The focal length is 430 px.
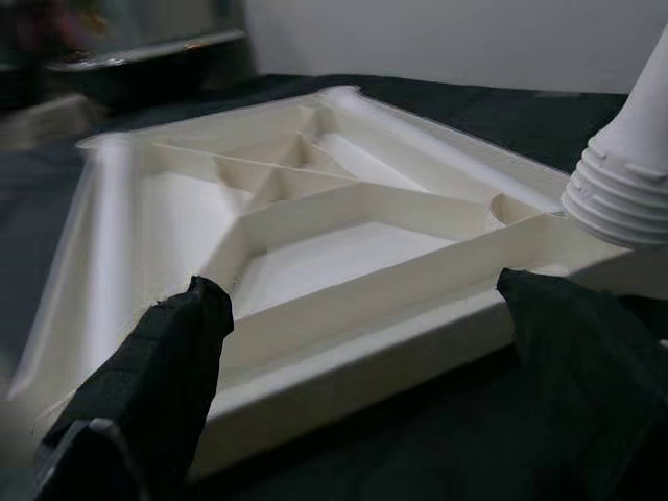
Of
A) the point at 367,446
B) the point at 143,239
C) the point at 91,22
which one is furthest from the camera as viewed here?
the point at 91,22

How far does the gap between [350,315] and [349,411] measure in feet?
0.15

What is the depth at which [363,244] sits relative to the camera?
0.31m

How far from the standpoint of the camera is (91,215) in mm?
331

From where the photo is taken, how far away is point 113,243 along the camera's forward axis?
0.28 meters

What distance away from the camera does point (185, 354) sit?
76 mm

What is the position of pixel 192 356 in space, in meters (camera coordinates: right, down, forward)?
(-0.027, 0.020, 0.079)

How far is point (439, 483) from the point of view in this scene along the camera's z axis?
15.7 centimetres

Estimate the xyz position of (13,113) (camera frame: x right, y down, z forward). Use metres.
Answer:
(-0.695, -0.293, 0.902)

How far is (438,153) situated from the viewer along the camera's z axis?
0.36 m

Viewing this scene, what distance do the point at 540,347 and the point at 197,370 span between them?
0.224ft

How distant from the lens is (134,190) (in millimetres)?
366

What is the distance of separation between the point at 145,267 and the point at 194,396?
0.22m

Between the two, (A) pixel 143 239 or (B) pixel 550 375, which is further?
(A) pixel 143 239

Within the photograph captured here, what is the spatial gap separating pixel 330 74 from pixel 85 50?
531mm

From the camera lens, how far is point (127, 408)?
5.8cm

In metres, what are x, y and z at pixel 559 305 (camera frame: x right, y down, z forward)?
(0.042, 0.010, 0.080)

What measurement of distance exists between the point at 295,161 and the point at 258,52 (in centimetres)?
61.4

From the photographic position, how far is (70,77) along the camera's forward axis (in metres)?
0.83

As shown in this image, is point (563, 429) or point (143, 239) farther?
point (143, 239)

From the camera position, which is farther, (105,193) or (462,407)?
(105,193)

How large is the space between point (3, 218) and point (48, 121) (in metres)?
0.67

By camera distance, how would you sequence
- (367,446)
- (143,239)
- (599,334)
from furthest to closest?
1. (143,239)
2. (367,446)
3. (599,334)
